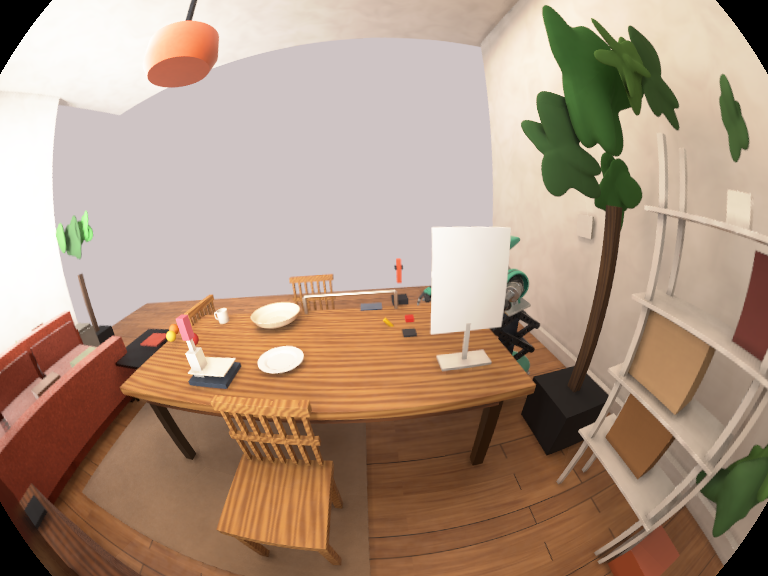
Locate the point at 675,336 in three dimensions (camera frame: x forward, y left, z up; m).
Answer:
(0.522, -1.053, -0.175)

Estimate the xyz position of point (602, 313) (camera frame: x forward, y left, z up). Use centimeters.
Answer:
(113.9, -123.9, -14.5)

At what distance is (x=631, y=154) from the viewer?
1.14 meters

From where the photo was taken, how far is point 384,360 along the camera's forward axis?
4.305 feet

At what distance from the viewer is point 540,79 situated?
1.86m

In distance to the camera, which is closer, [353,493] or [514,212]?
[353,493]

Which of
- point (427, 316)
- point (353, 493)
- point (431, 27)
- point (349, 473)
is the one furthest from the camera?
point (431, 27)

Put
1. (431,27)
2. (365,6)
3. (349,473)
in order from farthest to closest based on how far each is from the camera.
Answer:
(431,27) > (365,6) > (349,473)

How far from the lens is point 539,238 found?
260.7cm

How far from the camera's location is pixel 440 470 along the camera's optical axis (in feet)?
4.40

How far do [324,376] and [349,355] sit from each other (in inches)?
8.20

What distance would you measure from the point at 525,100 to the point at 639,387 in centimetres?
312.8

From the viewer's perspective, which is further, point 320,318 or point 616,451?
point 320,318

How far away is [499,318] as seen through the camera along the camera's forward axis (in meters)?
1.18

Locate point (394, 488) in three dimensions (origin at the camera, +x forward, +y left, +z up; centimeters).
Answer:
(124.3, -6.2, -117.6)

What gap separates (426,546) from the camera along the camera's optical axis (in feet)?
2.85

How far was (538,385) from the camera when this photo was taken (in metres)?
1.49

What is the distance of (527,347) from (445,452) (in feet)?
3.21

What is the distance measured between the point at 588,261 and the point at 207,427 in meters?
3.50

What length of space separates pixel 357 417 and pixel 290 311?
112.4 cm

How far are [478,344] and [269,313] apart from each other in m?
1.47

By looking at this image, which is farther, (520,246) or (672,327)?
(520,246)

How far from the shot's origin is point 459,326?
118.0cm
